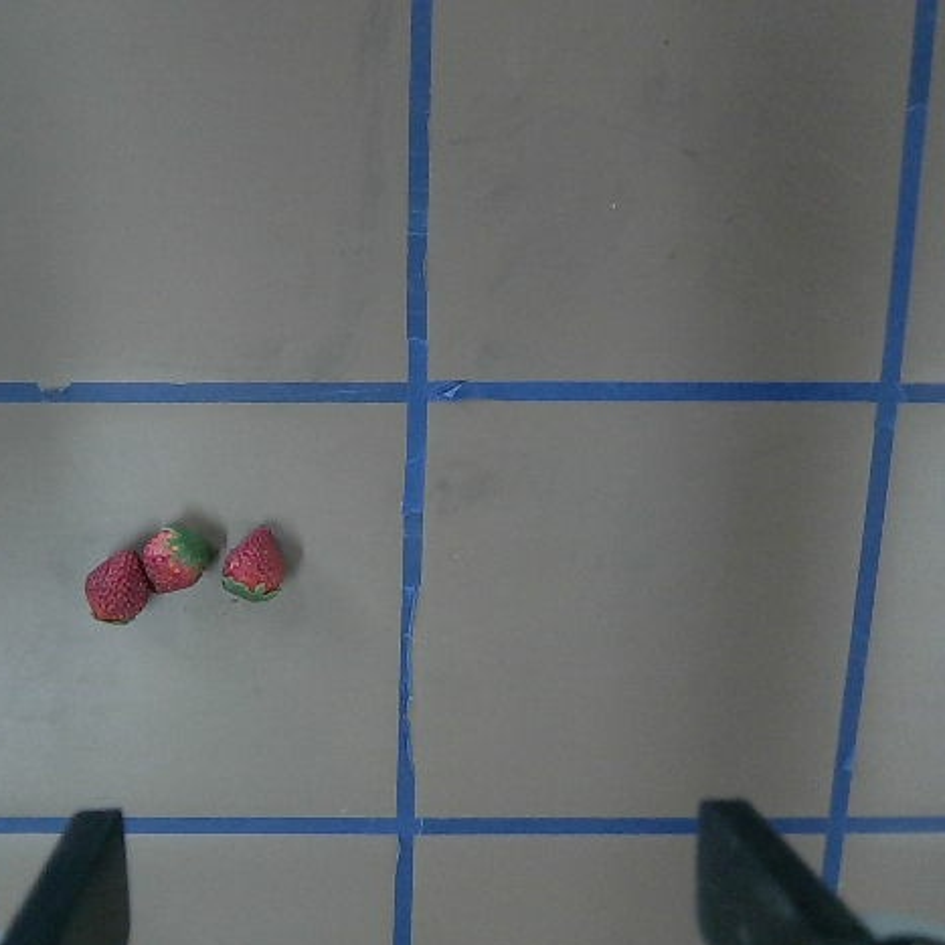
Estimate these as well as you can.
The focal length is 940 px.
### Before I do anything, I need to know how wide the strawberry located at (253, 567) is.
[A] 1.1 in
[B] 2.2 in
[A]

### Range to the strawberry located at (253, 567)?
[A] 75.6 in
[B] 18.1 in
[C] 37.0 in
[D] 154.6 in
[B]

